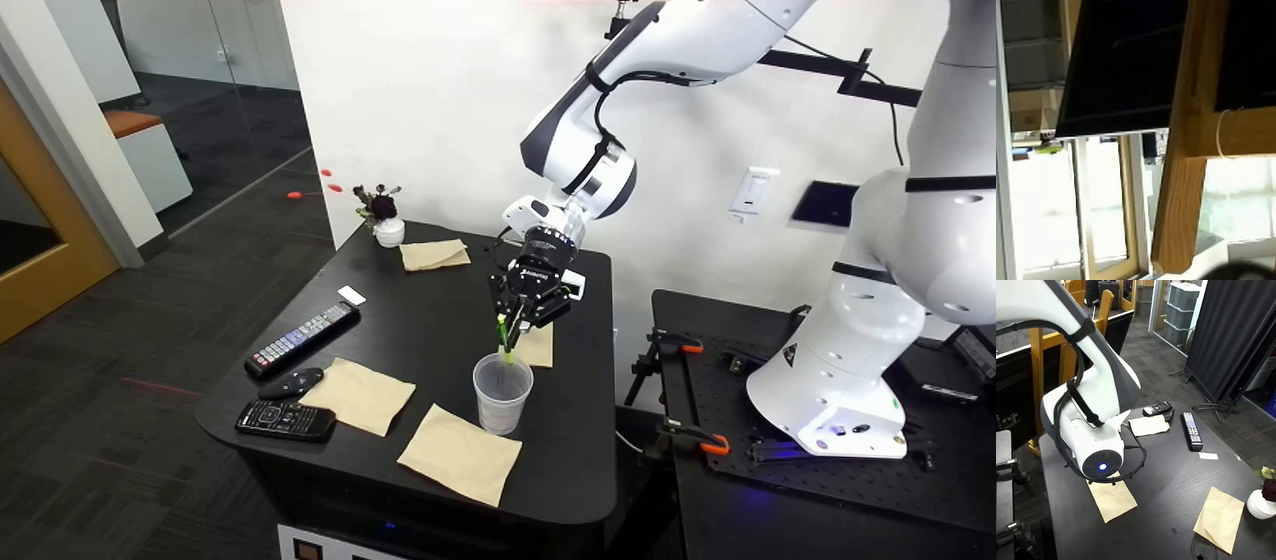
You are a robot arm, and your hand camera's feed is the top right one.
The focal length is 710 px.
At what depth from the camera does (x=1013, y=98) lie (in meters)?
4.85

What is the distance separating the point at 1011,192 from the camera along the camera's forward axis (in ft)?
14.80

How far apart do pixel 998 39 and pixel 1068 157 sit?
103.9 centimetres

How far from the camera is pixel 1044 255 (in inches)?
192.41

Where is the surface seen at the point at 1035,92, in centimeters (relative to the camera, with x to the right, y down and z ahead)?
(-64.9, -31.9, 486.9)

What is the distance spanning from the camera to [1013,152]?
4.64 meters

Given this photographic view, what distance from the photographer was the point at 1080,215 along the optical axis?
5143mm

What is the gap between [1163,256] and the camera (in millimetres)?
976

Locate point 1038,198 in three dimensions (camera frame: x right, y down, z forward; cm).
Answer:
(-64.3, 39.7, 489.6)

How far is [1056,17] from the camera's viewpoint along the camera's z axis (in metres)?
4.89

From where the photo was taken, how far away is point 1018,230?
4569 mm

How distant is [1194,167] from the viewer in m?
1.01

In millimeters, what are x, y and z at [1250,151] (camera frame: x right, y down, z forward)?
(147, 15, 891)
